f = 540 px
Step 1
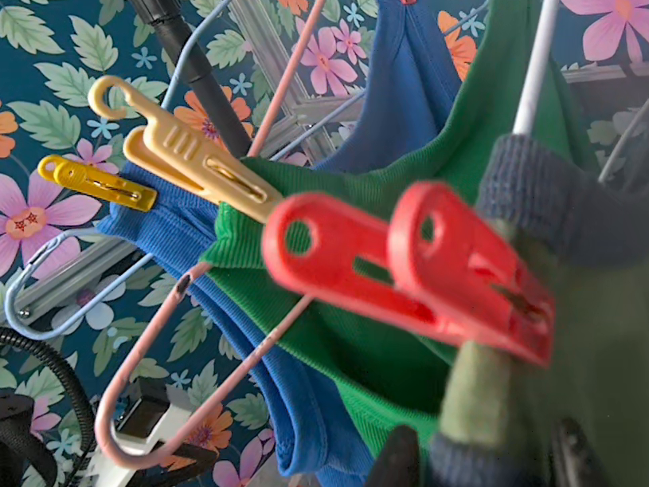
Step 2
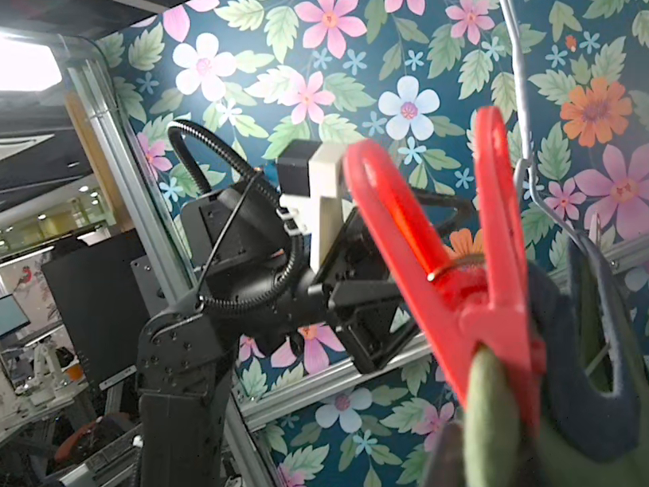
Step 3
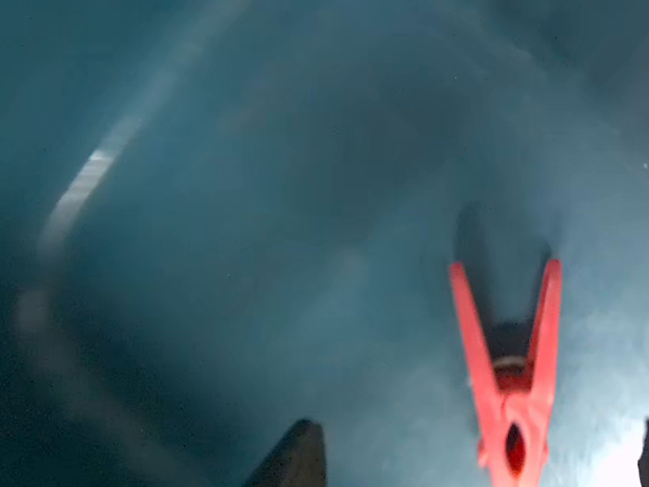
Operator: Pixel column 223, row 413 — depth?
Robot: 0.163 m
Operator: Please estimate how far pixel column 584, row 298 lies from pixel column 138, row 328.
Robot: 0.120 m
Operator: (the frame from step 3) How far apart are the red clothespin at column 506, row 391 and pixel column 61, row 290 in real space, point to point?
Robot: 0.120 m
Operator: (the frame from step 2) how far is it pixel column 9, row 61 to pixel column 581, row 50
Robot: 0.689 m
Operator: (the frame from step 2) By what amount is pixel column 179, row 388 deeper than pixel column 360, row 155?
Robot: 0.391 m
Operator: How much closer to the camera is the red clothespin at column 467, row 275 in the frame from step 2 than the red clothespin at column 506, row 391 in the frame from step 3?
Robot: 0.039 m
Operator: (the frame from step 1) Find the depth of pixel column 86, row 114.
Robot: 0.792 m
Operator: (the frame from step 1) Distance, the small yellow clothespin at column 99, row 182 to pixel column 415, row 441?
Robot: 0.278 m
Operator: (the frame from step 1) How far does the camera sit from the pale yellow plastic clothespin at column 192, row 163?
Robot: 0.207 m
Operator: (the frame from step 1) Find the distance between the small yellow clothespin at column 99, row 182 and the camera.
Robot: 0.329 m
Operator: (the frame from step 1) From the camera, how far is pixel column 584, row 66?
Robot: 0.488 m
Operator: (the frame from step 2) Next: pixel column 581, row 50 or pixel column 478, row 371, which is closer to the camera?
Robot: Pixel column 478, row 371
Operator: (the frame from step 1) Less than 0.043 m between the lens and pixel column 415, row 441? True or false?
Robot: False
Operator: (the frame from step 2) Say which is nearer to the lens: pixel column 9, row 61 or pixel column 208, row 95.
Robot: Pixel column 9, row 61
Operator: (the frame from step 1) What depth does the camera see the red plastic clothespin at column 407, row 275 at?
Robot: 0.076 m
